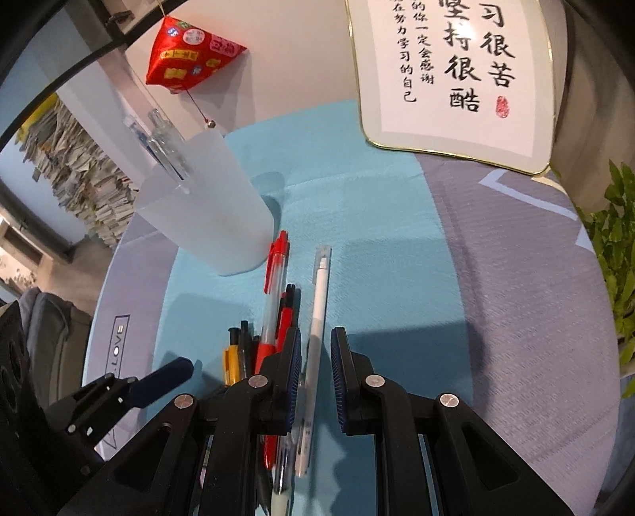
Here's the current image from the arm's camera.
true distance the red pen @ column 274, row 286 to the spot at column 266, row 331 = 3.3 centimeters
white pen position in the image = column 320, row 314
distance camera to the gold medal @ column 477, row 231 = gold medal not visible
